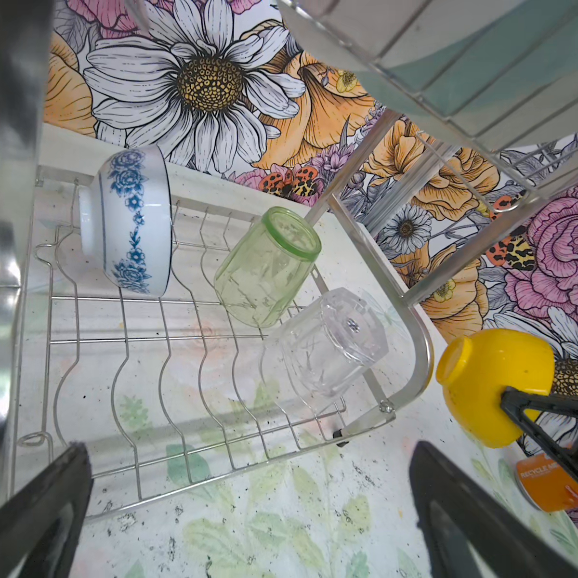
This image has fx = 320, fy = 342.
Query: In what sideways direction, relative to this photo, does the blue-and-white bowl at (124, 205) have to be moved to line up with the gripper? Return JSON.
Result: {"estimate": "right"}
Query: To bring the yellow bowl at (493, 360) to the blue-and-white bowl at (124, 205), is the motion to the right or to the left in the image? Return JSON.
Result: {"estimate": "left"}
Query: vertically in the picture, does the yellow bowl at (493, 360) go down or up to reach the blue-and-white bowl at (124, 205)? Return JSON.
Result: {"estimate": "up"}
